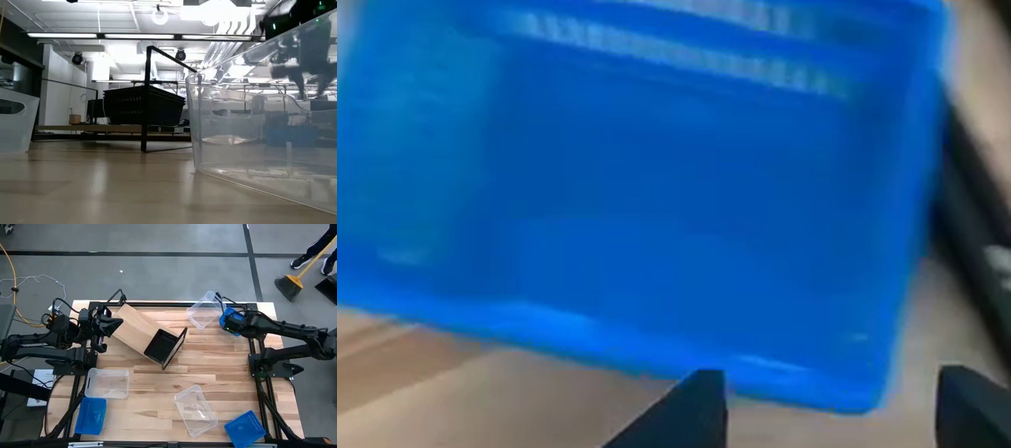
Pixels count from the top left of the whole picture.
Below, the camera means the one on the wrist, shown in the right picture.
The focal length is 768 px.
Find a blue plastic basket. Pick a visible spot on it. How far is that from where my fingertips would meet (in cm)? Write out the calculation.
Where the fingertips would meet: pixel (846, 397), depth ≈ 10.9 cm
Blue plastic basket: pixel (625, 173), depth ≈ 25.6 cm
Forward = object depth - fingertip depth = 25.6 - 10.9 = 14.7 cm
Right of the fingertips ≈ -5.9 cm
Down from the fingertips ≈ -5.0 cm
Distance = √(forward² + right² + down²) = √(14.7² + (-5.9)² + (-5.0)²) = 16.6 cm
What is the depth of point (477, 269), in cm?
24.7
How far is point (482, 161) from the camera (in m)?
0.256
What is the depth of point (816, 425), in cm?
23.9
